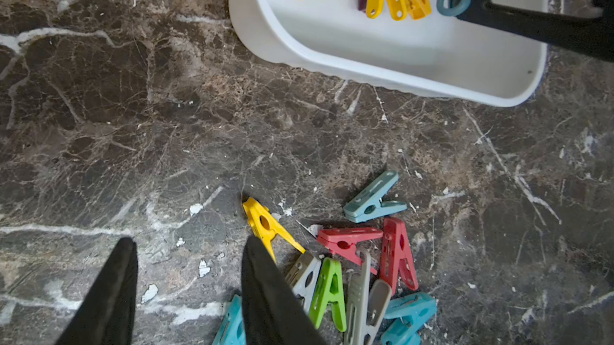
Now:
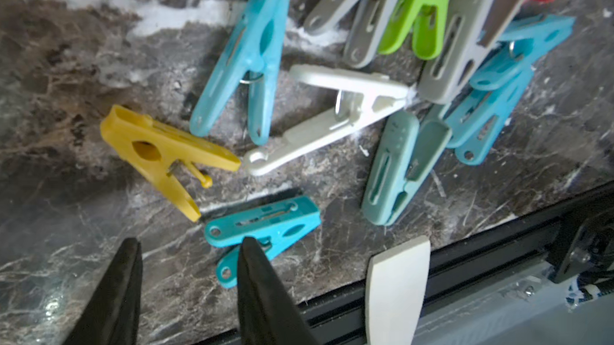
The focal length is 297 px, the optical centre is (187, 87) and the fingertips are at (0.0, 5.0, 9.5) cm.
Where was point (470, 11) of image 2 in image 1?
[357, 302]
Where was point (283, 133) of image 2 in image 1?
out of view
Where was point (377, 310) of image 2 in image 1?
out of view
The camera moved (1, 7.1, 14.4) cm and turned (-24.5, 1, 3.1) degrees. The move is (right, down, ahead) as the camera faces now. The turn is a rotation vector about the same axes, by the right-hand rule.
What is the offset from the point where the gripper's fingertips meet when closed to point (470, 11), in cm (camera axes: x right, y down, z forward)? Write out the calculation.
Match in image 1: (357, 302)
Lens distortion: small
Without the rotation = (357, 302) rotated by (24.5, -1, -3.1) degrees = (329, 139)
Parallax in x = 329 - 470 = -141 px
Pixels from centre = 329 - 187 = 142 px
Depth = (focal length * move right - pixels from centre * move ahead) / parallax = (297 * 1 - 142 * 14.4) / (-141) = (297 - 2044.8) / (-141) = -1747.8 / (-141) = 12.4 cm
Right of the camera: about 11.9 cm
Down from the camera: about -3.0 cm
From the fingertips = (right, down, depth) - fingertips = (11.9, -3.0, 12.4) - (0.0, 5.0, 9.5) = (11.9, -8.0, 2.9) cm
Between the fingers? no
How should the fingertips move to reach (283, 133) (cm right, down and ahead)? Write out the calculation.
Match in image 1: out of view, so can't triangulate
Depth by eye: about 13.3 cm
Right of the camera: about 4.3 cm
Down from the camera: about 1.9 cm
From the fingertips = (right, down, depth) - fingertips = (4.3, 1.9, 13.3) - (0.0, 5.0, 9.5) = (4.3, -3.1, 3.8) cm
Between the fingers? no
